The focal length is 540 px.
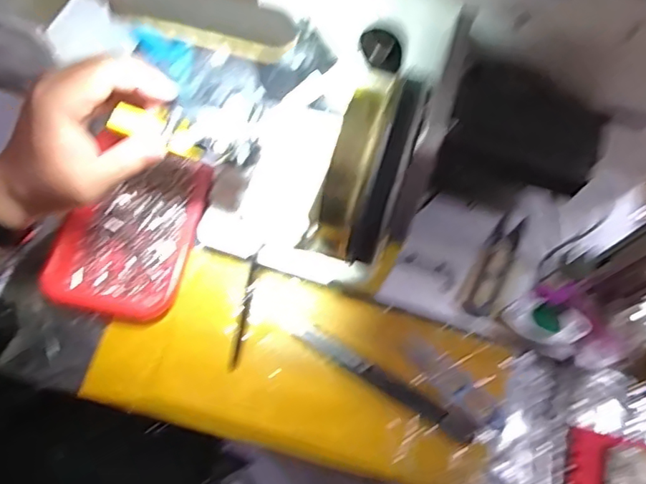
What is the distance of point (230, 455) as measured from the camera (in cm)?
54.6

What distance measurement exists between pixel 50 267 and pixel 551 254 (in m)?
0.416

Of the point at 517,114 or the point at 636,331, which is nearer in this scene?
the point at 517,114

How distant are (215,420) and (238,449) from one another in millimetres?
149

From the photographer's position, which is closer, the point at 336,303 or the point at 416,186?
the point at 416,186

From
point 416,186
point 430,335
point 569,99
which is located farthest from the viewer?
point 430,335

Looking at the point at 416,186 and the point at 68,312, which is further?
the point at 68,312

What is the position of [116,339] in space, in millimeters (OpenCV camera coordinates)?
(-166, 78, 435)

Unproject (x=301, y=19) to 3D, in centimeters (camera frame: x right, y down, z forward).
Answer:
(-1.7, -17.3, 42.2)

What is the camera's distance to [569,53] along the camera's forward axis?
37.8 centimetres

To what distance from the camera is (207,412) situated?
41.8 centimetres

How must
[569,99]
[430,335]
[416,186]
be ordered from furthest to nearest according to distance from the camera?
[430,335]
[569,99]
[416,186]

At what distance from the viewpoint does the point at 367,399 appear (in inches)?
16.77

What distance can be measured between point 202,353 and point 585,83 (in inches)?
13.80

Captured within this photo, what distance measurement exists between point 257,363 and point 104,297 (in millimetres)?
137

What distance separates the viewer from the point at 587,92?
1.286ft

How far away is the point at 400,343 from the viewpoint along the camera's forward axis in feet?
1.431

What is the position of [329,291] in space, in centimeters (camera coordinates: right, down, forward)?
(0.6, 4.1, 44.9)

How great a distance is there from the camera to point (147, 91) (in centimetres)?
36.3

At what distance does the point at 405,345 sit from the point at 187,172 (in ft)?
0.800

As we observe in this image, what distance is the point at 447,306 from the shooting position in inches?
17.24

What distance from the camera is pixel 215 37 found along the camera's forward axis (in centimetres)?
25.0

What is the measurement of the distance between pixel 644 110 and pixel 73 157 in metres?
0.407
